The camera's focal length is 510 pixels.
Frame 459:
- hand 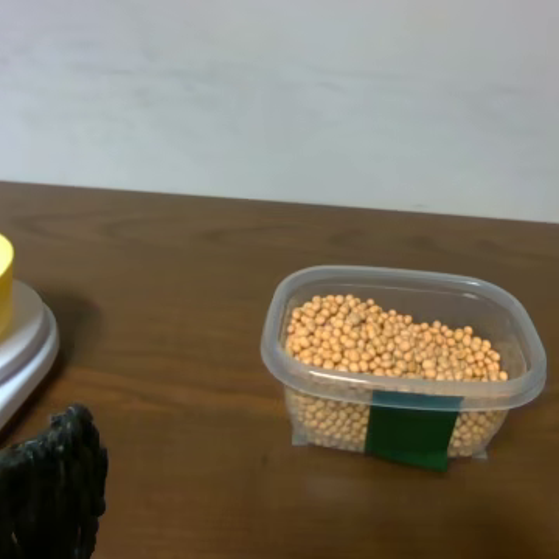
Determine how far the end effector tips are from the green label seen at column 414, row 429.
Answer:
18.7 centimetres
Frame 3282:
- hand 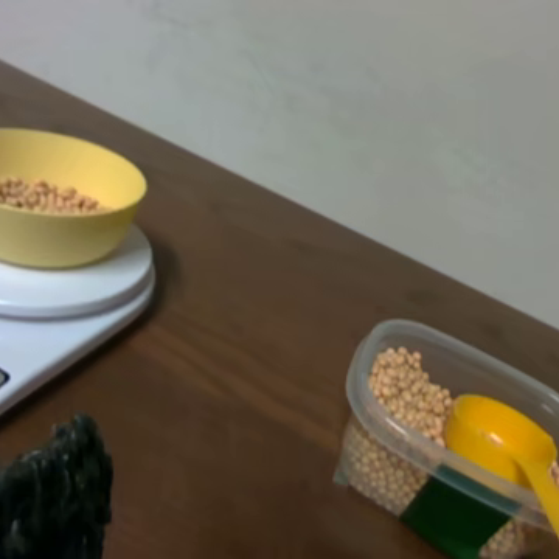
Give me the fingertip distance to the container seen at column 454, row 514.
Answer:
20.2 centimetres
